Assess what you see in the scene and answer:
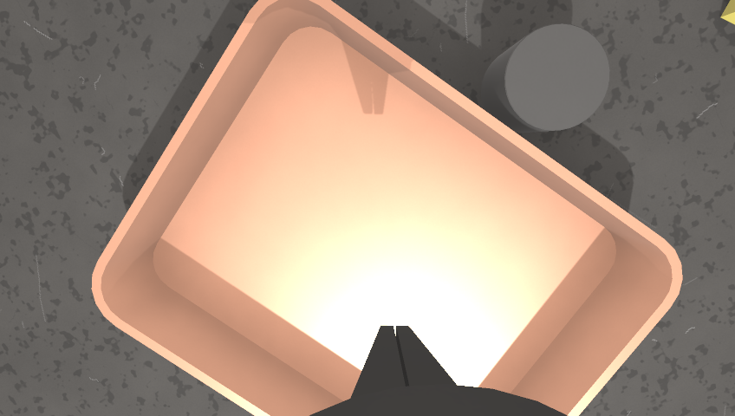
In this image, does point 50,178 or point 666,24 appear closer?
point 666,24

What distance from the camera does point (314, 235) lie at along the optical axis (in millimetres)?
246

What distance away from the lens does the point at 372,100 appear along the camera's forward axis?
234mm

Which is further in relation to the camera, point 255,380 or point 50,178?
point 50,178

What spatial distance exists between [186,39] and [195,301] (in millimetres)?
145

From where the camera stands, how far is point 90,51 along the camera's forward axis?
0.24 metres

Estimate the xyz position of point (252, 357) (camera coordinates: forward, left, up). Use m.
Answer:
(0.243, 0.063, -0.083)

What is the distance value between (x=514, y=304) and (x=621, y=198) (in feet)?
0.27

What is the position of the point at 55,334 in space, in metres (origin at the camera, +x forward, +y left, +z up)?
(0.263, 0.186, -0.076)

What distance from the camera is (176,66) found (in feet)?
0.78

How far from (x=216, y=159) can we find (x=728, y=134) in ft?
0.90

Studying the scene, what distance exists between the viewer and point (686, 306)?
0.25 metres

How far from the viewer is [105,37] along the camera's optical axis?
9.32 inches

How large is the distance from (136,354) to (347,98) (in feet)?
0.64

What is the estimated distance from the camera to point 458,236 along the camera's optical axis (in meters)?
0.24

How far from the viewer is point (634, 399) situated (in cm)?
25.8

